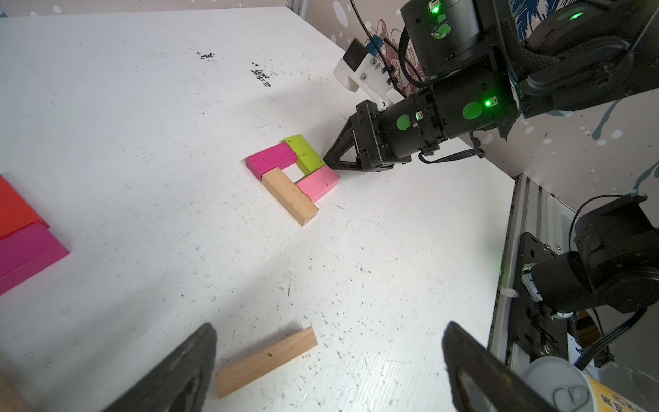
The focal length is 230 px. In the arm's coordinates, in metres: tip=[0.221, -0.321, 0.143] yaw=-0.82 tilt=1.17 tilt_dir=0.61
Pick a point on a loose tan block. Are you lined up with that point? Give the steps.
Loose tan block: at (265, 359)
Spot straight below the gripper: (283, 364)
Gap right in the picture: about -0.014 m
Gap up in the picture: about 0.002 m
Picture right, in the arm's axes = (cos(yaw), sin(yaw)) = (cos(-0.82), sin(-0.82)) = (0.682, -0.731)
Picture up, in the arm's axes = (-sin(yaw), cos(yaw)) = (0.731, 0.682)
Move = gap right * picture right + gap up * picture up = -0.014 * (0.682, -0.731) + 0.002 * (0.731, 0.682) = (-0.008, 0.012) m
New position = tip + move = (0.221, -0.321) + (-0.008, 0.012) = (0.213, -0.309) m
Length of the move = sqrt((-0.008)^2 + 0.012^2) = 0.014 m
Lined up (within 0.02 m)? 0.014 < 0.02, so yes
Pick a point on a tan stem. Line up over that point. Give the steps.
Tan stem: at (290, 196)
Spot straight below the gripper: (283, 364)
Gap right in the picture: about -0.009 m (as if seen from straight overhead; perspective puts the point's pixel right of the landing spot)
Gap up in the picture: about 0.156 m
Picture right, in the arm's axes = (cos(yaw), sin(yaw)) = (cos(-0.82), sin(-0.82)) = (0.682, -0.731)
Picture up, in the arm's axes = (-sin(yaw), cos(yaw)) = (0.731, 0.682)
Move = gap right * picture right + gap up * picture up = -0.009 * (0.682, -0.731) + 0.156 * (0.731, 0.682) = (0.108, 0.113) m
New position = tip + move = (0.221, -0.321) + (0.108, 0.113) = (0.329, -0.208) m
Length of the move = sqrt(0.108^2 + 0.113^2) = 0.156 m
Lined up before moving (within 0.02 m)? 0.156 >= 0.02, so no
